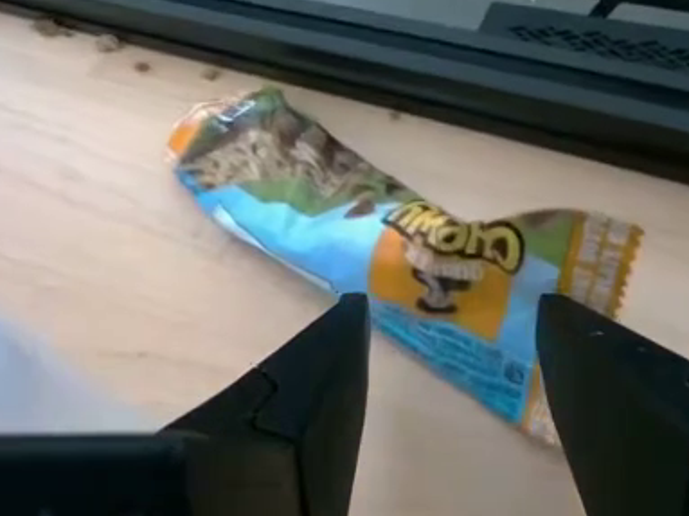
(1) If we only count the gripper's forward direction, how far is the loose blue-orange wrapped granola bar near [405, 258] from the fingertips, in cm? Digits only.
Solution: 1.5
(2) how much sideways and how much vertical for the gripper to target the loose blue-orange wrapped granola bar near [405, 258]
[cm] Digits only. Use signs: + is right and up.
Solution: -0.9, 0.5
